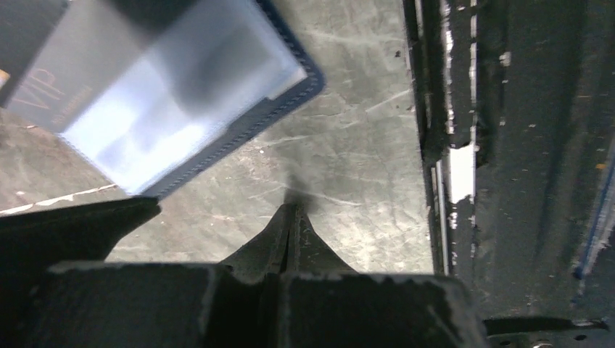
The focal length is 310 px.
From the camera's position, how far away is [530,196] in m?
0.14

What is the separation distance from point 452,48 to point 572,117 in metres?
0.06

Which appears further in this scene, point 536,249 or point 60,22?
point 536,249

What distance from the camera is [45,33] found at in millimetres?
103

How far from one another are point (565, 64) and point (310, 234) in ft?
0.34

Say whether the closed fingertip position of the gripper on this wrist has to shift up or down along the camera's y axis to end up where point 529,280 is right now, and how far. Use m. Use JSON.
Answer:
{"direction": "down", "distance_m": 0.040}

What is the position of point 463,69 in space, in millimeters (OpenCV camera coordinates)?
(54, -37, 108)

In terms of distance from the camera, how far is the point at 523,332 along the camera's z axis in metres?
0.18

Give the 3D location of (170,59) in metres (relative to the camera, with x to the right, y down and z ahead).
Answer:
(-0.046, -0.039, 0.106)

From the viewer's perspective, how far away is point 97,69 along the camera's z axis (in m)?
0.11

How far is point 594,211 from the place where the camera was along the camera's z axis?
0.450 feet

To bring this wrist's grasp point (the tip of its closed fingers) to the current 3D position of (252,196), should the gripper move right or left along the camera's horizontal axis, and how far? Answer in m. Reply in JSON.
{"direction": "left", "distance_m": 0.019}

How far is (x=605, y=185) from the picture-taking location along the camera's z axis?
0.422 feet

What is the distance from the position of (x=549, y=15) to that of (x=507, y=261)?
0.12m

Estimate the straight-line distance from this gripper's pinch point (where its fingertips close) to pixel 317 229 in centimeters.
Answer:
1.8

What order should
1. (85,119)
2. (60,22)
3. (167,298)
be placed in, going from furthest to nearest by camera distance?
1. (85,119)
2. (60,22)
3. (167,298)

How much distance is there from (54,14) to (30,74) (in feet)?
0.09

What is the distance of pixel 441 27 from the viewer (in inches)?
3.98

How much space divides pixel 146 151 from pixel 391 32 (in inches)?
4.04

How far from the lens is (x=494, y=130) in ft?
0.39

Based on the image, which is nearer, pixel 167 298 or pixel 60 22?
pixel 167 298

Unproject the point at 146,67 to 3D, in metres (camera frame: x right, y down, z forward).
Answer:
(-0.055, -0.038, 0.108)

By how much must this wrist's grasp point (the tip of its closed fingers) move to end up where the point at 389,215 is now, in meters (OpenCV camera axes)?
(0.046, 0.002, 0.001)

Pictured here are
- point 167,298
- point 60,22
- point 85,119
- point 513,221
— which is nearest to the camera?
point 167,298

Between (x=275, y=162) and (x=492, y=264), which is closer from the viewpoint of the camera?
(x=275, y=162)

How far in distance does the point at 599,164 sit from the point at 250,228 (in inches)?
6.08

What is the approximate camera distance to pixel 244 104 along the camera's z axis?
4.46 inches
